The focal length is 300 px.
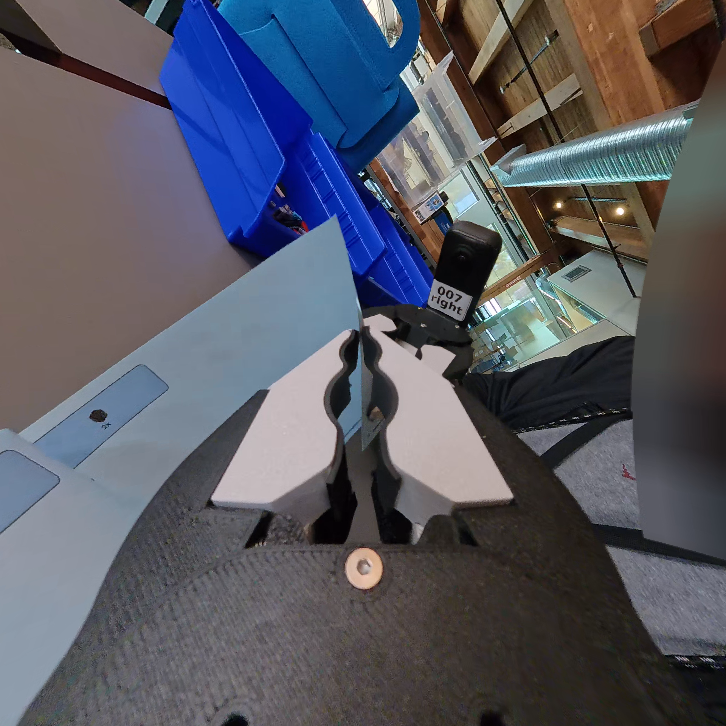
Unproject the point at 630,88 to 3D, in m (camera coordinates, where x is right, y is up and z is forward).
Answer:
(2.416, 2.474, 2.747)

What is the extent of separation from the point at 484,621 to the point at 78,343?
20.3 centimetres

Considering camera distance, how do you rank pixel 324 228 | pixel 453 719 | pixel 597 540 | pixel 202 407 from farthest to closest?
pixel 202 407, pixel 324 228, pixel 597 540, pixel 453 719

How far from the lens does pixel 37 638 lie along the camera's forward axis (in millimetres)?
81

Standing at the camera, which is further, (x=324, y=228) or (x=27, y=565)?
(x=324, y=228)

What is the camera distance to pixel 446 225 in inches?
65.34

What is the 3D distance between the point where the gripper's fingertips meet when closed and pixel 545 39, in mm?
5804

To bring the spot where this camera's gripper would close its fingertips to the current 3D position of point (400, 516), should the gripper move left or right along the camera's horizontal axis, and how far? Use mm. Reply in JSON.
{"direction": "right", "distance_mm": 36}

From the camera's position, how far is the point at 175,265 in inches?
9.41

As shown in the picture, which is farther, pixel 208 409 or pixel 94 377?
pixel 208 409

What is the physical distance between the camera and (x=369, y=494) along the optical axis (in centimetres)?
28.5

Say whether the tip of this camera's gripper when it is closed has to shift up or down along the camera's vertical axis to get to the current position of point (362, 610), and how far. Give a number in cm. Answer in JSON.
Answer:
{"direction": "down", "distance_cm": 5.3}

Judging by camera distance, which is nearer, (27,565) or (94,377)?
(27,565)

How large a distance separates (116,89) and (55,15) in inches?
2.92

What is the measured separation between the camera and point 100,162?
232mm

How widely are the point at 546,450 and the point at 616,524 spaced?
0.10 metres

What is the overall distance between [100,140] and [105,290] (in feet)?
0.52

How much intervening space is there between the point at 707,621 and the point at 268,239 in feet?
1.59

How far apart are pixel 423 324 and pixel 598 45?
412.5 cm

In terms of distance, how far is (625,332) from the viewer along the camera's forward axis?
12.852ft

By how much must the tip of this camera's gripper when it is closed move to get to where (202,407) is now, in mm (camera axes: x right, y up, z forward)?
(-101, -44, 38)

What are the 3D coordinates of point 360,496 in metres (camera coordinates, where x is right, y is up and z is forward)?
(-0.003, -0.119, 0.272)

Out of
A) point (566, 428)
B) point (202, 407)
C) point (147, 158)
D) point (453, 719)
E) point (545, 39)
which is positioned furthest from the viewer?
point (545, 39)

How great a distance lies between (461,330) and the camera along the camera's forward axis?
0.916 feet

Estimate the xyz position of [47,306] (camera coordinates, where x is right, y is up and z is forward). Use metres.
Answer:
(-0.159, 0.028, 0.154)

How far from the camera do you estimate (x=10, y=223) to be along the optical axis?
160mm

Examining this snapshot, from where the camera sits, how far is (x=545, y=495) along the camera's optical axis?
0.07 m
